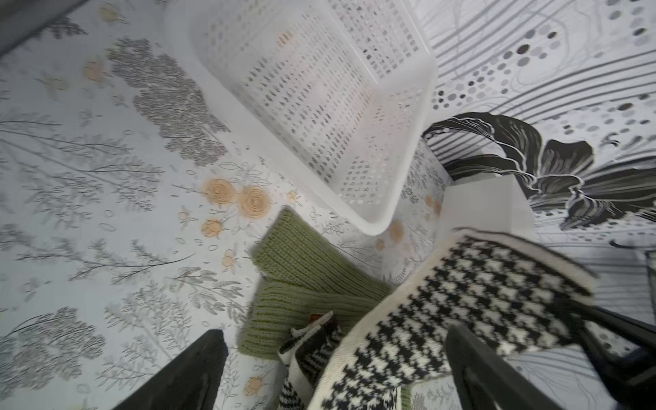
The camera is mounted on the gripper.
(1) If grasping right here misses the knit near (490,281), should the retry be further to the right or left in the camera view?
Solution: right
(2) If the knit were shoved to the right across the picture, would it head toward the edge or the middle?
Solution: the edge
